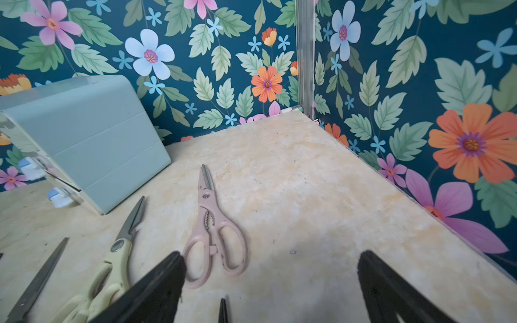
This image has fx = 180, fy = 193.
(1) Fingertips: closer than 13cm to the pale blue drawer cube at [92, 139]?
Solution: No.
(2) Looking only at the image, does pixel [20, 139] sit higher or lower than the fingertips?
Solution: Higher.
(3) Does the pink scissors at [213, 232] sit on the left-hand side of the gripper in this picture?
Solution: Yes.
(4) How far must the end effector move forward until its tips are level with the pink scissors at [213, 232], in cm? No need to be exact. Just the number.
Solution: 11
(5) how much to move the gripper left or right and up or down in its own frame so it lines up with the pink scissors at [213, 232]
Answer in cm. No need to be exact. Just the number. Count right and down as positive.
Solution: -7, 10
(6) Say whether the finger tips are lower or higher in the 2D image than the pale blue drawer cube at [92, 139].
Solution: Lower.
